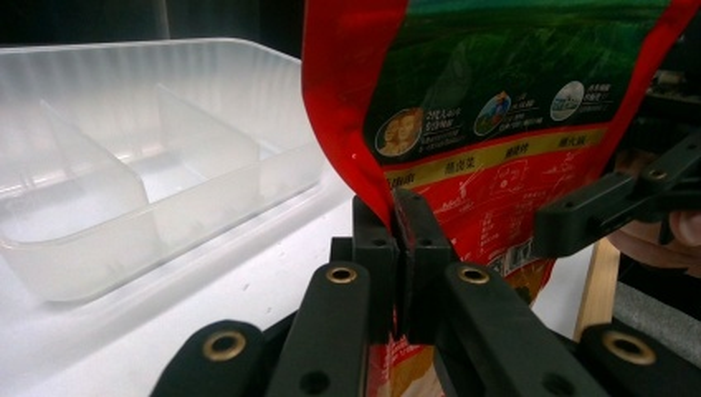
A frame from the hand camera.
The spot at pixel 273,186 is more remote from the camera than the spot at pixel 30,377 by 11.1 centimetres.
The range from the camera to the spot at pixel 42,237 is 22.0 centimetres.
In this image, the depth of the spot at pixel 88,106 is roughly 26.3 centimetres.
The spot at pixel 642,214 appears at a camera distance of 14.1 centimetres.
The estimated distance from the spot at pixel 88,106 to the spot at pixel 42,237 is 10.1 centimetres.
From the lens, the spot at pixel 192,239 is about 22.7 centimetres away.
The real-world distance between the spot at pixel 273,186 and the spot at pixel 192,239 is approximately 6.9 centimetres.
